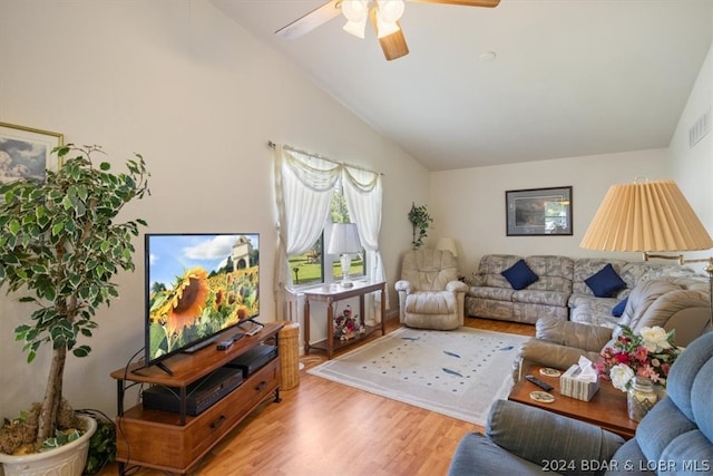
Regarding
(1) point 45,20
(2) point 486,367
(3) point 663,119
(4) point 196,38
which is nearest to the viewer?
(1) point 45,20

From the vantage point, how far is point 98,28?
2.18 m

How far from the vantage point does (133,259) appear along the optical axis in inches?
92.3

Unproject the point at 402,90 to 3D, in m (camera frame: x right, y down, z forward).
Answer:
(0.52, -1.64, 3.85)

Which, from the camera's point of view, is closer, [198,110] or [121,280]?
[121,280]

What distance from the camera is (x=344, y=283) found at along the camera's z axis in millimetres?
4039

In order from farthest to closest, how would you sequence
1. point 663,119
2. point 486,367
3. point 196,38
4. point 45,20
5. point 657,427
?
point 663,119 > point 486,367 > point 196,38 > point 45,20 > point 657,427

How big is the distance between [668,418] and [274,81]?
3.64 m

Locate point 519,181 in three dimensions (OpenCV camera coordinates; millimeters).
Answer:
(2662, -927, 5613)

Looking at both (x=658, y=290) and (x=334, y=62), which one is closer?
(x=658, y=290)

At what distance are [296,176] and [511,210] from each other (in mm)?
3808

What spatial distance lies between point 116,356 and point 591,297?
16.8 feet

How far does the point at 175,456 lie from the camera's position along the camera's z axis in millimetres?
1790

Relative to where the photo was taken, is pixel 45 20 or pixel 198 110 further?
pixel 198 110

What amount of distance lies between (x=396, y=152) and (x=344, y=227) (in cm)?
209

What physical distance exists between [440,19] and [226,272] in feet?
8.48

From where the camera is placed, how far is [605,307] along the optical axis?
3.86 m

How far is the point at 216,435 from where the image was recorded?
2.02 meters

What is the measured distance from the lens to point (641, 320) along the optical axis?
206 centimetres

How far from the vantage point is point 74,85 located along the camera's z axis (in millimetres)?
2068

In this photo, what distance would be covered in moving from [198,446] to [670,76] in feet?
15.7

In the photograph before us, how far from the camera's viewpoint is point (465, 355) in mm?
3637

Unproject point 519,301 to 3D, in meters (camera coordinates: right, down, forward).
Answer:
(2.31, 0.90, 4.88)
